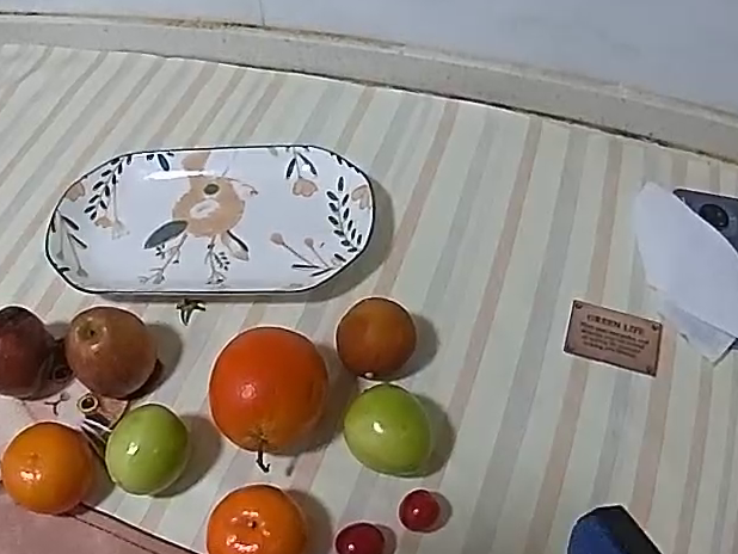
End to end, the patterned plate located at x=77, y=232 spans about 0.28m.
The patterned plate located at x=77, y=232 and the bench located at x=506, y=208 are 0.37m apart.
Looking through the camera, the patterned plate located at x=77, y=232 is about 0.62m away.
